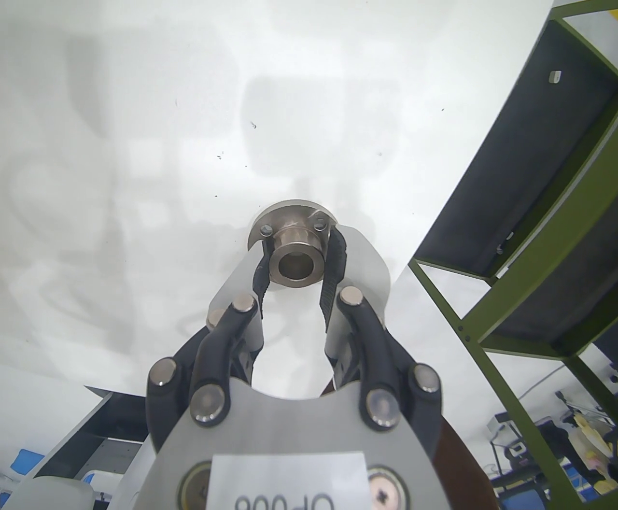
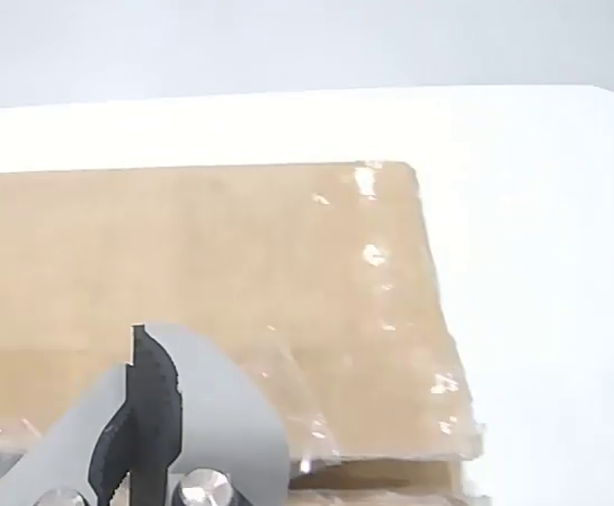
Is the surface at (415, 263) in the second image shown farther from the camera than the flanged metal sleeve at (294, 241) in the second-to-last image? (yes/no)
yes
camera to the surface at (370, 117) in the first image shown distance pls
4.0 inches
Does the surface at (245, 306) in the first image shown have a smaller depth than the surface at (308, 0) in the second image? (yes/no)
yes
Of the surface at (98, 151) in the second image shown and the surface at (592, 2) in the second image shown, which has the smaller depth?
the surface at (98, 151) in the second image shown
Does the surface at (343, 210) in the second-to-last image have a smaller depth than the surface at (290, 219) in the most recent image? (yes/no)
yes
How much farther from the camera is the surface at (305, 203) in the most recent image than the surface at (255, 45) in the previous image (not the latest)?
4.9 inches
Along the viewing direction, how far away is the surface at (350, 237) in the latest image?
8.1 inches
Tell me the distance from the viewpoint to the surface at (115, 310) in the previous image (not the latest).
6.6 inches
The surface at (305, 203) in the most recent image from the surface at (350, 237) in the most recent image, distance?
0.8 inches
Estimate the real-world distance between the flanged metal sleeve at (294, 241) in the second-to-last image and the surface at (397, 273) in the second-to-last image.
3.1 inches
